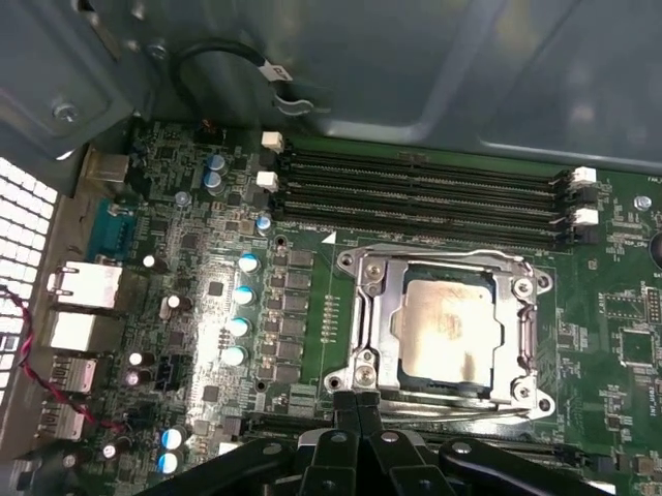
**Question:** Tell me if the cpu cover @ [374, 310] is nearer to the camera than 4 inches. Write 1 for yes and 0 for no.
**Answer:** 0

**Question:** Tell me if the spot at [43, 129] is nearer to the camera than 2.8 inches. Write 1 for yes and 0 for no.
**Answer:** 0

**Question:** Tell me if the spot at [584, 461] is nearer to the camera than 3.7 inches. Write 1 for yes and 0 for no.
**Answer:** 0

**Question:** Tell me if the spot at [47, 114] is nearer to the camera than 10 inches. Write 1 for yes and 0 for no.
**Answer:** 1

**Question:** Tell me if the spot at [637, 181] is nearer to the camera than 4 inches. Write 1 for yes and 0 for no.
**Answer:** 0

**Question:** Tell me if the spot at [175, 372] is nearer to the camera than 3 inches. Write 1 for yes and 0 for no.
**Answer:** 0

